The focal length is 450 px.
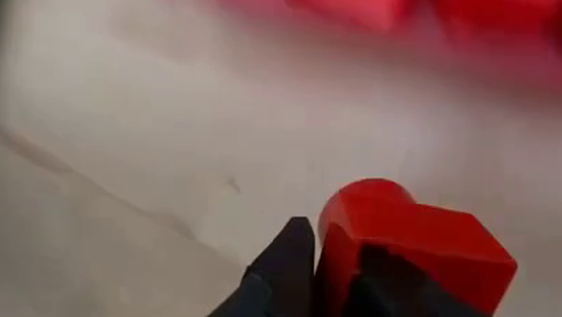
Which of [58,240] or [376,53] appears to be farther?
[58,240]

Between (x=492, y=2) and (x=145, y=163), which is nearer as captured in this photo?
(x=492, y=2)

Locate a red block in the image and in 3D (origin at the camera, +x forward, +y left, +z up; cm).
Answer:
(429, 248), at (8.1, -2.7, -1.6)

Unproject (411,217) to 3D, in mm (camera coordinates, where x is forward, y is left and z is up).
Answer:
(94, -27, -12)

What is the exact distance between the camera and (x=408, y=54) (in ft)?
0.662

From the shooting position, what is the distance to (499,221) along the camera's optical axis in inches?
7.42

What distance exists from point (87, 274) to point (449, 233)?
251mm

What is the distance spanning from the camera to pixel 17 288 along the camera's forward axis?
0.994 ft

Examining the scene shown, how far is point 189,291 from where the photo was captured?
24.9cm

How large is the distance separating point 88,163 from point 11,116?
3.04 inches

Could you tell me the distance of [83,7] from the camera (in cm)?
27.7

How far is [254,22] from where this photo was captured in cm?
23.1

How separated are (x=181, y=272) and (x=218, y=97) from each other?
0.327 ft

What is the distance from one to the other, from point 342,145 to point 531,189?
0.083 metres

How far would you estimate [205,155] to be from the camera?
0.243 m

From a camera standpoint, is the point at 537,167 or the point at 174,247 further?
the point at 174,247

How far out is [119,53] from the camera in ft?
0.873

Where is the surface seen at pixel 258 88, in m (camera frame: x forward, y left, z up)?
(0.231, 0.012, 0.036)
